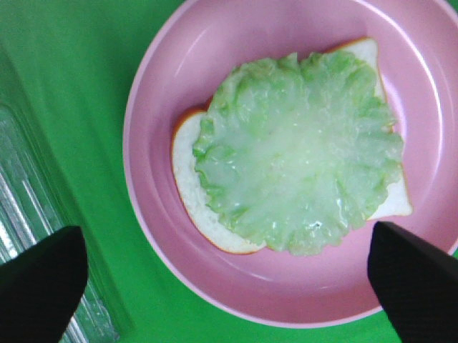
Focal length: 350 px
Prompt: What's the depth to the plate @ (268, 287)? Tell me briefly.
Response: That's 0.229 meters.

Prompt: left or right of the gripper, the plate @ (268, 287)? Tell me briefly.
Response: From what I can see, right.

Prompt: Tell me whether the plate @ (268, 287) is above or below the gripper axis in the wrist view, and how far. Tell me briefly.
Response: Target offset 0.088 meters down.

